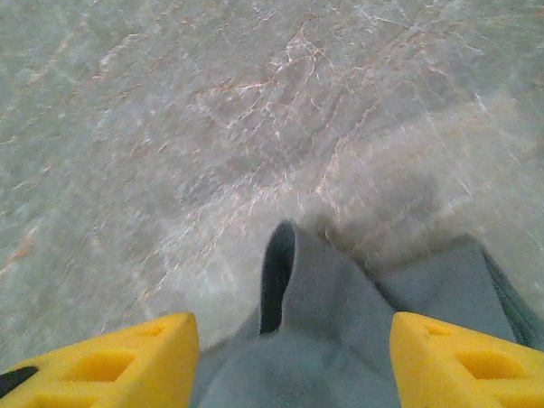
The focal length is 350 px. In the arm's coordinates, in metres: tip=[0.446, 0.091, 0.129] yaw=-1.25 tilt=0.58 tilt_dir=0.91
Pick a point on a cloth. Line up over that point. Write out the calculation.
Cloth: at (310, 355)
Where the gripper would land: (356, 268)
Error right in the picture ~ -0.022 m
Error up in the picture ~ -0.044 m
Picture right, in the arm's axes = (cos(yaw), sin(yaw)) = (cos(-1.25), sin(-1.25)) = (0.315, -0.949)
Picture up, in the arm's axes = (-sin(yaw), cos(yaw)) = (0.949, 0.315)
Move = error right * picture right + error up * picture up = -0.022 * (0.315, -0.949) + (-0.044) * (0.949, 0.315) = (-0.049, 0.007) m
Target = tip + move = (0.446, 0.091) + (-0.049, 0.007) = (0.397, 0.098) m
Distance to move = sqrt((-0.049)**2 + 0.007**2) = 0.049 m
Lined up already (within 0.02 m)? 0.049 >= 0.02, so no
